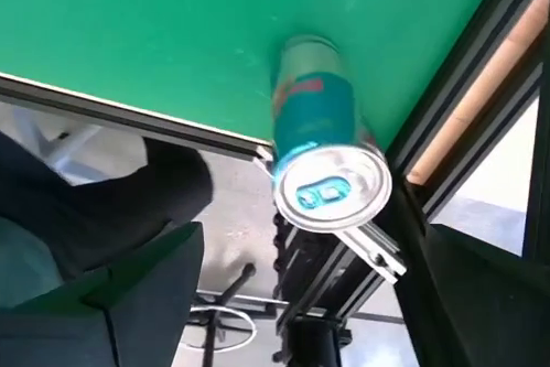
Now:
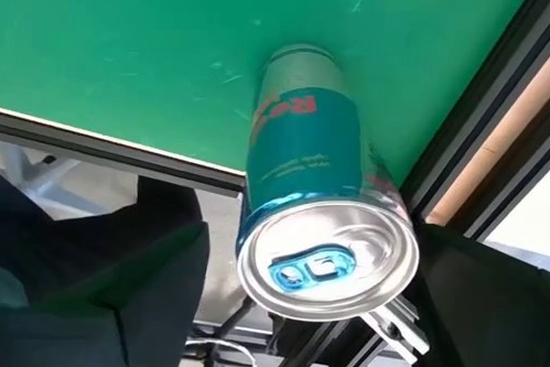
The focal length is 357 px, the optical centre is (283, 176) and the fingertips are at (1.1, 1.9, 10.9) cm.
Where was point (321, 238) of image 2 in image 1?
[329, 172]
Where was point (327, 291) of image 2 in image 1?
[332, 211]
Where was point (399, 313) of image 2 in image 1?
[383, 245]
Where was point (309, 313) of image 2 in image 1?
[318, 227]
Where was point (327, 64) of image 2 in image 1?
[332, 53]
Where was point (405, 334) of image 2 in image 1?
[388, 261]
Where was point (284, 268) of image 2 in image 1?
[305, 193]
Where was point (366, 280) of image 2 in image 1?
[360, 200]
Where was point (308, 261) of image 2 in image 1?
[320, 189]
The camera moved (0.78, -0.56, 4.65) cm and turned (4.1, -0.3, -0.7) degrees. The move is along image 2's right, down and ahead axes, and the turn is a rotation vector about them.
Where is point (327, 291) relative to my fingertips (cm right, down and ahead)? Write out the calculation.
Same point in image 1: (332, 211)
Lens distortion: small
Without the rotation = (332, 211) rotated by (-4.1, 0.3, 0.7) degrees = (334, 238)
Disparity in y = 238 - 291 = -53 px
Pixels from centre = 238 - 176 = 62 px
Depth = (focal length · move down - pixels from centre · move ahead) / disparity = (357 · (-0.56) - 62 · 4.65) / (-53) = (-199.92 - 288.3) / (-53) = -488.22 / (-53) = 9.2 cm
Right of the camera = (x - centre x) · depth / focal length = (327 - 283) · 9.2 / 357 = 1.1 cm
Down from the camera = (y - centre y) · depth / focal length = (291 - 176) · 9.2 / 357 = 3.0 cm
From the fingertips = (right, down, depth) - fingertips = (1.1, 3.0, 9.2) - (1.1, 1.9, 10.9) = (0.0, 1.1, -1.7) cm
Would the fingertips close on that exact spot? yes
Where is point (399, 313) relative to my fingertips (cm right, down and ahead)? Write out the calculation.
Same point in image 1: (383, 245)
Lens distortion: small
Without the rotation = (383, 245) rotated by (-4.1, 0.3, 0.7) degrees = (386, 273)
Disparity in y = 273 - 313 = -40 px
Pixels from centre = 273 - 176 = 97 px
Depth = (focal length · move down - pixels from centre · move ahead) / disparity = (357 · (-0.56) - 97 · 4.65) / (-40) = (-199.92 - 451.05) / (-40) = -650.97 / (-40) = 16.3 cm
Right of the camera = (x - centre x) · depth / focal length = (399 - 283) · 16.3 / 357 = 5.3 cm
Down from the camera = (y - centre y) · depth / focal length = (313 - 176) · 16.3 / 357 = 6.3 cm
From the fingertips = (right, down, depth) - fingertips = (5.3, 6.3, 16.3) - (1.1, 1.9, 10.9) = (4.2, 4.4, 5.4) cm
Would the fingertips close on that exact spot? no
